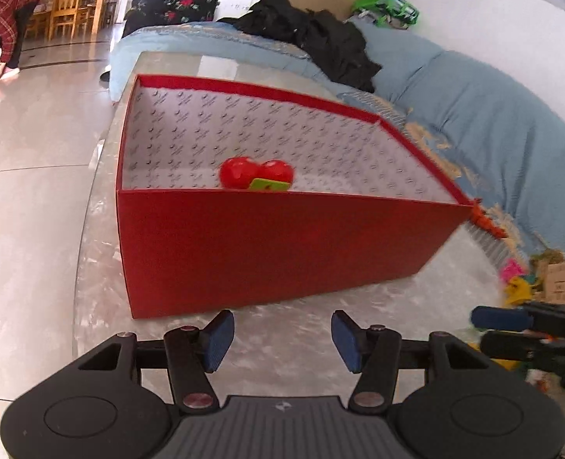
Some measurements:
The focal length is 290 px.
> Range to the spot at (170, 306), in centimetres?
About 17.6 centimetres.
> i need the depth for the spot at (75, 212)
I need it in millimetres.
Its depth is about 695 millimetres.
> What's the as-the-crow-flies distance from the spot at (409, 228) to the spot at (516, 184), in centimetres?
Estimated: 92.5 centimetres.
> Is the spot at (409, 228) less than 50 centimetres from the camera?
Yep
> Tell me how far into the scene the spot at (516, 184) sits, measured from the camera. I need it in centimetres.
Estimated at 76.6 centimetres.
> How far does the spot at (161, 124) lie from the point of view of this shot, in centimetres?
It's roughly 25.9 centimetres from the lens.
